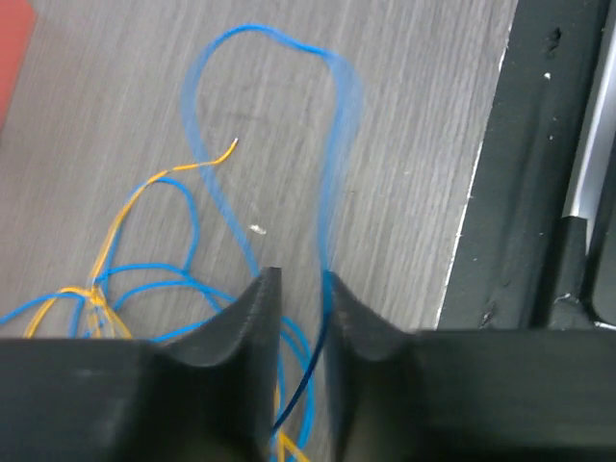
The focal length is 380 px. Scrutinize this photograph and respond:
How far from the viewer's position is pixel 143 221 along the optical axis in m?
0.208

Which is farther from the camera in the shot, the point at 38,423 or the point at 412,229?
the point at 412,229

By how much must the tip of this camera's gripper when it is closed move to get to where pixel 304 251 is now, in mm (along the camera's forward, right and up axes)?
(39, 1, 9)

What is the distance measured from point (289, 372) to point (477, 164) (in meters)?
0.137

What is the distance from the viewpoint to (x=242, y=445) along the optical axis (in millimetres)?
65

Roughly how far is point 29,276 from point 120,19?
0.539ft

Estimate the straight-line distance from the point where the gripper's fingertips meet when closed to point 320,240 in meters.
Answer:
0.042

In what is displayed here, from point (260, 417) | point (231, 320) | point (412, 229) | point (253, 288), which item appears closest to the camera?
point (260, 417)

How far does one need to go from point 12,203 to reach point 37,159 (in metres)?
0.031

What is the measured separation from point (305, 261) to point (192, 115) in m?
0.105

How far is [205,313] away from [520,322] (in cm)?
15.3

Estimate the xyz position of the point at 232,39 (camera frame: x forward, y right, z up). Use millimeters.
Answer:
(212, -43, 109)

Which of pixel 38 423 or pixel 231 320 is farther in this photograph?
pixel 231 320

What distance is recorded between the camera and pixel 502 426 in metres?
0.030

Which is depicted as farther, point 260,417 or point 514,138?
point 514,138

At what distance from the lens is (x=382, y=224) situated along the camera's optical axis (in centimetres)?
18.3

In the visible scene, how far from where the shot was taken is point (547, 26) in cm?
19.4

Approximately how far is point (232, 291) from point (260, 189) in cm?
5.4

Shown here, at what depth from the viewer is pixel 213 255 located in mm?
197

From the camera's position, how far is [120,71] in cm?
22.5

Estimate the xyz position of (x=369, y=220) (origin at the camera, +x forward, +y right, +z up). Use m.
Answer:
(0.184, 0.029, 0.006)

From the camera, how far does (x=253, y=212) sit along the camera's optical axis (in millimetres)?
196

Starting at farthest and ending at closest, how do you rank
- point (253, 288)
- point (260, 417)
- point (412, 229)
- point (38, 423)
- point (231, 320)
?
1. point (412, 229)
2. point (253, 288)
3. point (231, 320)
4. point (260, 417)
5. point (38, 423)

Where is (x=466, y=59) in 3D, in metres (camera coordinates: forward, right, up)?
(0.185, 0.078, 0.086)

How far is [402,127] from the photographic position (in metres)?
0.187

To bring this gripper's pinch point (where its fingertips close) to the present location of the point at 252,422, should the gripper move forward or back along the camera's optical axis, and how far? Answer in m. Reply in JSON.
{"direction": "back", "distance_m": 0.088}

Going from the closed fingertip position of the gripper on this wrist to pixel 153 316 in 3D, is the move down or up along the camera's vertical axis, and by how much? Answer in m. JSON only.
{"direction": "down", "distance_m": 0.026}
